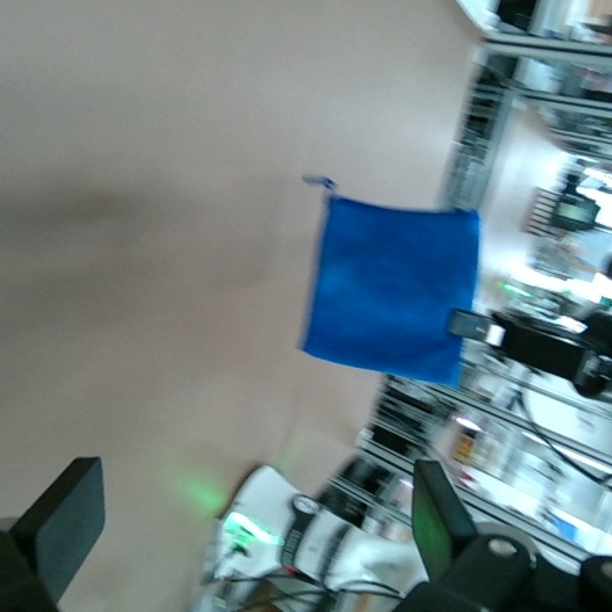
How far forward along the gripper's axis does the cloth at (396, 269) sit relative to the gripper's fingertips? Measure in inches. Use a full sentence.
Moving straight along its axis, the tool tip reaches the level of the cloth at (396, 269) after 11.3 in.
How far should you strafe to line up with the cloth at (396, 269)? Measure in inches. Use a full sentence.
Lining my fingers up with the cloth at (396, 269) takes a sideways move of 3.9 in to the right.
